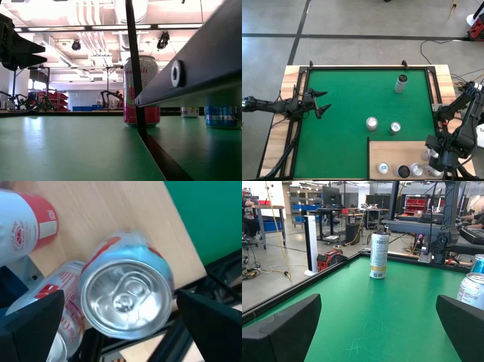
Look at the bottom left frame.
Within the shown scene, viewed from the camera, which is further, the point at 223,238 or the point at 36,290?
the point at 223,238

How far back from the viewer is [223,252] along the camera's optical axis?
0.850 ft

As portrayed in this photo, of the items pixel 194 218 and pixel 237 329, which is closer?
pixel 237 329

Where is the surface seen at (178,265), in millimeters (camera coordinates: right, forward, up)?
(76, 223, 8)

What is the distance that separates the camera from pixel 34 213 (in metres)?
0.147

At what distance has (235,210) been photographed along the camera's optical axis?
0.777 feet

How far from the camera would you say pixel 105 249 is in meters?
0.103

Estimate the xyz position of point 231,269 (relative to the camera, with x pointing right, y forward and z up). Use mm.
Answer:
(151, 233, 2)

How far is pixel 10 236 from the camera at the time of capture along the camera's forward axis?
0.372 feet

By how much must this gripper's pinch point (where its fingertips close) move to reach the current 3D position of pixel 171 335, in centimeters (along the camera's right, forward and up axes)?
(6.4, 11.2, -6.6)

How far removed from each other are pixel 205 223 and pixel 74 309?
219 millimetres

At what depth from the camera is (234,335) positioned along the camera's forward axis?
0.069 metres

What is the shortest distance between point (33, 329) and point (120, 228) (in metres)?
0.165

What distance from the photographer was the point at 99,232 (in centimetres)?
20.9

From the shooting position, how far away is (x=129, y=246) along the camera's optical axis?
3.99 inches

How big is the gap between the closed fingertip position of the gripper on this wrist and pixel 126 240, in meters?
0.042

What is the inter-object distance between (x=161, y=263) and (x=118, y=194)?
5.09 inches

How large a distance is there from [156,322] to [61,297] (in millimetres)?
61

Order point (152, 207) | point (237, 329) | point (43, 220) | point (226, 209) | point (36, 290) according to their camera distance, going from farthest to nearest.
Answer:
point (226, 209) → point (152, 207) → point (43, 220) → point (36, 290) → point (237, 329)

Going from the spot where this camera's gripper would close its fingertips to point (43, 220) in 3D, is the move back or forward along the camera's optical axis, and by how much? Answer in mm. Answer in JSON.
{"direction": "forward", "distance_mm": 53}

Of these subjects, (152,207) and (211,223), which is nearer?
(152,207)

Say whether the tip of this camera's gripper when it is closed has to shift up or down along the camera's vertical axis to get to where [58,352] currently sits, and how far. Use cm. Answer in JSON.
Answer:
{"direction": "down", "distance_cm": 4.1}

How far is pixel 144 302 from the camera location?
0.333 ft

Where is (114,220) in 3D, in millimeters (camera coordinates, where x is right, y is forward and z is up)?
(-9, 204, 64)

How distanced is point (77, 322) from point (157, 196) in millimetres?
164

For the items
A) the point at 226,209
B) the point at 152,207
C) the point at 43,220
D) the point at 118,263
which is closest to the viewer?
the point at 118,263
